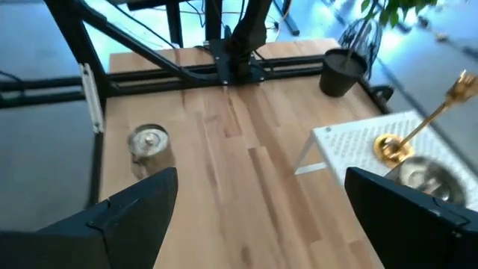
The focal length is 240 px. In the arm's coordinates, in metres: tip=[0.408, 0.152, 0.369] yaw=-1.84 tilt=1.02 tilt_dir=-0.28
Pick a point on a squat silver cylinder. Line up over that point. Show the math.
Squat silver cylinder: pixel (148, 139)
Where the gripper would land: below the image
Offset right in the image ~ -0.191 m
Offset up in the image ~ 0.221 m
Image right, in the arm's axes = (cos(yaw), sin(yaw)) = (cos(-1.84), sin(-1.84)) = (-0.266, -0.964)
Image up, in the arm's axes = (-sin(yaw), cos(yaw)) = (0.964, -0.266)
Move = offset right * image right + offset up * image up = -0.191 * (-0.266, -0.964) + 0.221 * (0.964, -0.266) = (0.264, 0.125) m
Goal = tip + move = (0.408, 0.152) + (0.264, 0.125) = (0.672, 0.277) m
Length of the move = sqrt(0.264**2 + 0.125**2) = 0.292 m
Lined up before the move (within 0.02 m)? 0.292 >= 0.02, so no
